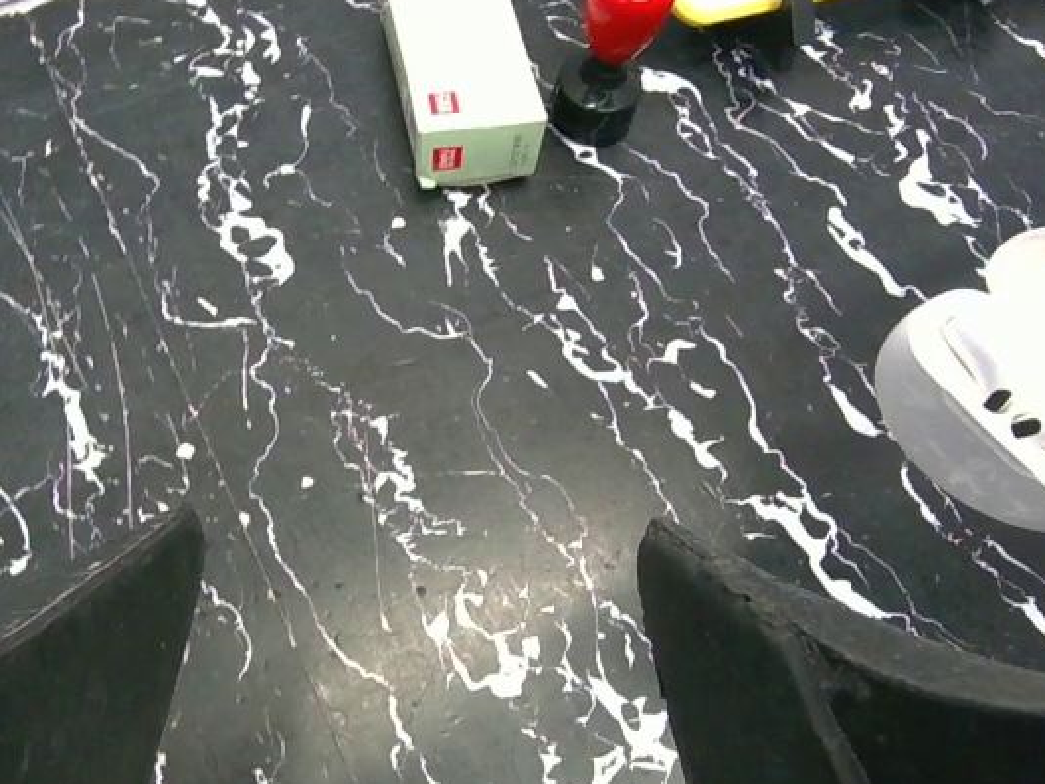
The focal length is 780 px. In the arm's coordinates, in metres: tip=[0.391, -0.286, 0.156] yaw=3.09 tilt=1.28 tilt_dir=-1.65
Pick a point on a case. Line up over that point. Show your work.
Case: at (992, 400)
Going straight down, the gripper lands at: (391, 642)
Gap right in the picture ≈ 0.099 m
Gap up in the picture ≈ 0.017 m
Picture right, in the arm's axes = (cos(yaw), sin(yaw)) = (cos(3.09), sin(3.09)) = (-0.999, 0.052)
Picture up, in the arm's axes = (-sin(yaw), cos(yaw)) = (-0.052, -0.999)
Move = gap right · picture right + gap up · picture up = 0.099 · (-0.999, 0.052) + 0.017 · (-0.052, -0.999) = (-0.100, -0.012) m
New position = tip + move = (0.391, -0.286) + (-0.100, -0.012) = (0.291, -0.298) m
Distance to move = √((-0.100)² + (-0.012)²) = 0.101 m
Lined up to begin with (within 0.02 m)? 0.101 ≥ 0.02, so no
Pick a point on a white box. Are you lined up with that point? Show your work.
White box: at (462, 64)
Going straight down, the gripper lands at: (391, 642)
Gap right in the picture ≈ 0.024 m
Gap up in the picture ≈ 0.235 m
Picture right, in the arm's axes = (cos(yaw), sin(yaw)) = (cos(3.09), sin(3.09)) = (-0.999, 0.052)
Picture up, in the arm's axes = (-sin(yaw), cos(yaw)) = (-0.052, -0.999)
Move = gap right · picture right + gap up · picture up = 0.024 · (-0.999, 0.052) + 0.235 · (-0.052, -0.999) = (-0.036, -0.234) m
New position = tip + move = (0.391, -0.286) + (-0.036, -0.234) = (0.355, -0.520) m
Distance to move = √((-0.036)² + (-0.234)²) = 0.237 m
Lined up (within 0.02 m)? 0.237 ≥ 0.02, so no
